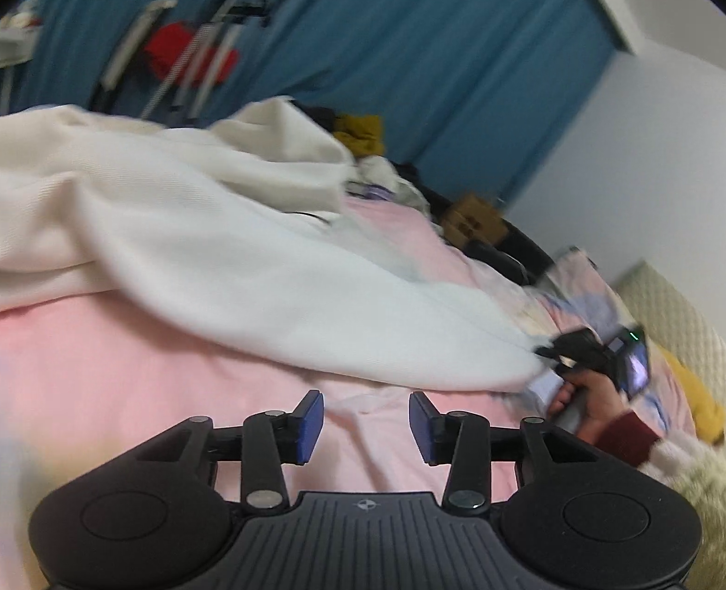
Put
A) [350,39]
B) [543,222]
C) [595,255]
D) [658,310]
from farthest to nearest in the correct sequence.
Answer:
[543,222] > [595,255] > [350,39] > [658,310]

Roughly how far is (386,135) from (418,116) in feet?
0.64

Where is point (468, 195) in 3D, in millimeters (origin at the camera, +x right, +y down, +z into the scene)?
(546, -523, 1704)

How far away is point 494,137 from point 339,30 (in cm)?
102.3

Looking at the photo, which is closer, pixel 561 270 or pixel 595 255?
pixel 561 270

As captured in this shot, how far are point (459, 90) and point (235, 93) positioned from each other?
1105 millimetres

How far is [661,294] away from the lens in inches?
41.35

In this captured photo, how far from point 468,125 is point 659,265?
47.77 inches

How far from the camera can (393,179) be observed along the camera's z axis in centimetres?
117.7

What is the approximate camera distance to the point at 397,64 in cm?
140.0

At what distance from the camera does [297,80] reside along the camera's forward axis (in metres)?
1.34

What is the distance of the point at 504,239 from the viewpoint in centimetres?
166.9

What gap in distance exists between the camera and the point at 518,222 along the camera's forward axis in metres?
1.96

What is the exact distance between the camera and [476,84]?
1.53 meters

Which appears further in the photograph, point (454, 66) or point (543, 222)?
point (543, 222)

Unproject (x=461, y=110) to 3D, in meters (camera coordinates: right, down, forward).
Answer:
(0.510, -0.974, 1.589)

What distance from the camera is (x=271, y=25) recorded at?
1.14 metres
